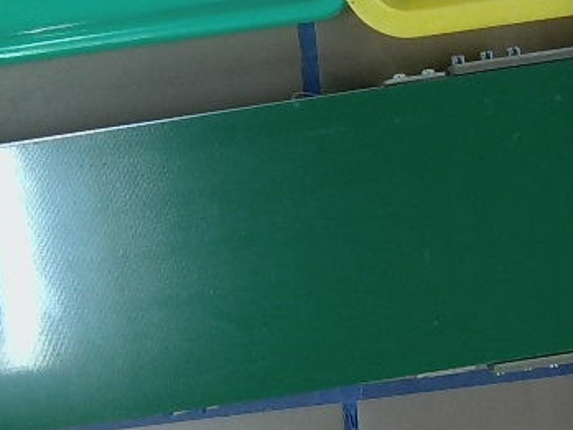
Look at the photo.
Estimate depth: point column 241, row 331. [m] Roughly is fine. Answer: ~0.40 m.
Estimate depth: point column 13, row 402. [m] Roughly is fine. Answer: ~0.41 m.
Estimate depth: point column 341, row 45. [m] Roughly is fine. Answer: ~0.45 m.
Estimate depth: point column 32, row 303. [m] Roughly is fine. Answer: ~0.40 m.
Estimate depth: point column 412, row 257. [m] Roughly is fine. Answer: ~0.39 m.
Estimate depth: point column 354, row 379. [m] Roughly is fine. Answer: ~0.39 m.
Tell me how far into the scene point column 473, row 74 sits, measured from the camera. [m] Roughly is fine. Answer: ~0.37 m.
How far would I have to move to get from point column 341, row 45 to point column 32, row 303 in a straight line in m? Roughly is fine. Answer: ~0.22 m.
